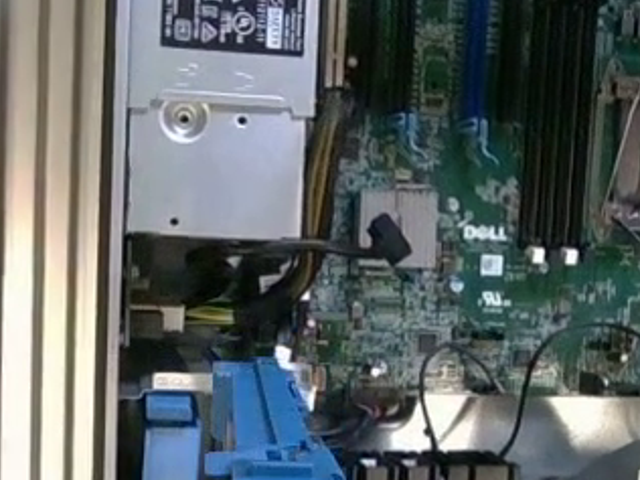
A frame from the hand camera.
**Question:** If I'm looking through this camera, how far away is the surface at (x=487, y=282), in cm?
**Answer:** Roughly 47.4 centimetres.

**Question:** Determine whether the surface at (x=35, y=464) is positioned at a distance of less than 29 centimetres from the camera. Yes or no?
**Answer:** No

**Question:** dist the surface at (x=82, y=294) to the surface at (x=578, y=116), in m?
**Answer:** About 0.299 metres.

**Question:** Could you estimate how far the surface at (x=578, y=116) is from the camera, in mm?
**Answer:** It's 483 millimetres away.

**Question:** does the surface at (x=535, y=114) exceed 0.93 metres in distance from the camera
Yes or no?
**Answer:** No

